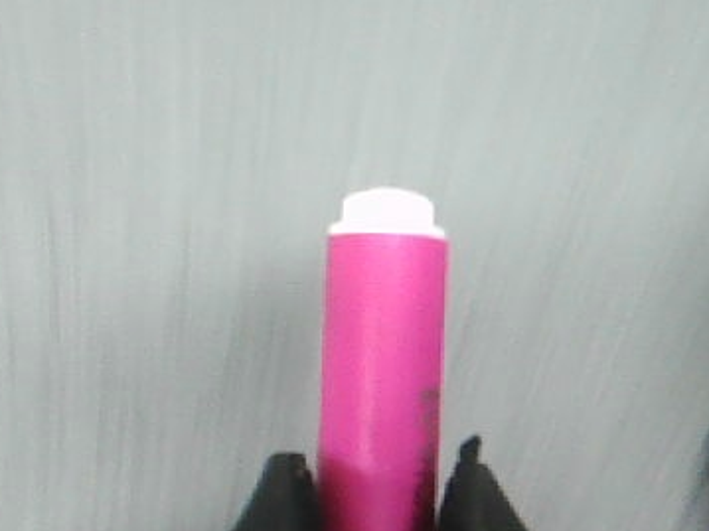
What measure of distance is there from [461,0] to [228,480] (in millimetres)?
171

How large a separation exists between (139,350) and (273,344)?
3.4 cm

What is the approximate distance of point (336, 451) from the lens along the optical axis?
0.112 meters

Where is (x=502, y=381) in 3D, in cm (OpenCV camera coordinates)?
(3.9, 3.1, 25.5)

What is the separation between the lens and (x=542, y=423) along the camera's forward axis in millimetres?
251

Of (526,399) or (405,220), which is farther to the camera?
(526,399)

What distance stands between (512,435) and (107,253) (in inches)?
4.54

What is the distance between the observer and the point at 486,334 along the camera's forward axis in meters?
0.261

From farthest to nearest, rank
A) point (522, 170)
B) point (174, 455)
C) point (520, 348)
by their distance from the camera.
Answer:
point (522, 170), point (520, 348), point (174, 455)

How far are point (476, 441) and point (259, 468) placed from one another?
53 millimetres

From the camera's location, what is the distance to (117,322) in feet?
0.816

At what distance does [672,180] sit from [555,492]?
0.107m

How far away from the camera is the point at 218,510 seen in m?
0.231

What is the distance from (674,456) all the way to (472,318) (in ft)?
0.205

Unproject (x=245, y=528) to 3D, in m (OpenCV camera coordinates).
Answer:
(-0.010, 0.025, 0.095)

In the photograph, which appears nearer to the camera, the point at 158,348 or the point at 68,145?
the point at 158,348

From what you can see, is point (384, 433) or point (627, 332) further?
point (627, 332)

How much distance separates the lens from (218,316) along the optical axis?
0.253m

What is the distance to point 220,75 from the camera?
0.946 feet

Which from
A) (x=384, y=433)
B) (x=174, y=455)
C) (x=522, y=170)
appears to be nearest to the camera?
(x=384, y=433)

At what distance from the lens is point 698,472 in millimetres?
248

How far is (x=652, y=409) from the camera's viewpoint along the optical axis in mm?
256

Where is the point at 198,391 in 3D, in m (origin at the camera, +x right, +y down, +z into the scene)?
(-0.039, 0.031, 0.243)
